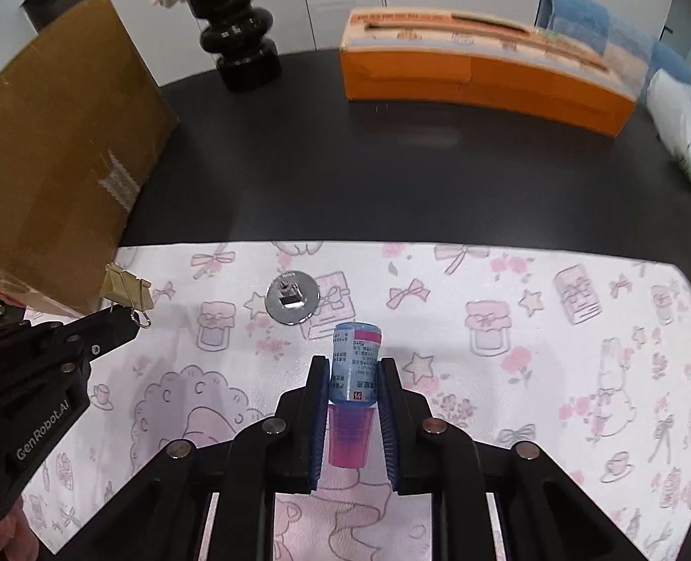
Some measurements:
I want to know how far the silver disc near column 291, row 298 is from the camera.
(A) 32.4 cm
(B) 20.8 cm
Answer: (B) 20.8 cm
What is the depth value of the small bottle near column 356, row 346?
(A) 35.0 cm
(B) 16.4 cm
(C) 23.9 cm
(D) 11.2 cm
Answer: (D) 11.2 cm
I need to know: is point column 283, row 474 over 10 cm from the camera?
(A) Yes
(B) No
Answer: (B) No
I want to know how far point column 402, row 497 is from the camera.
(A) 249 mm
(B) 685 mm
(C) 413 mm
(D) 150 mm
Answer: (D) 150 mm
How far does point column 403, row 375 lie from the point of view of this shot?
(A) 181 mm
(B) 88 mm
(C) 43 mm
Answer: (A) 181 mm
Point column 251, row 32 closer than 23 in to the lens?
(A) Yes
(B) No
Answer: (A) Yes
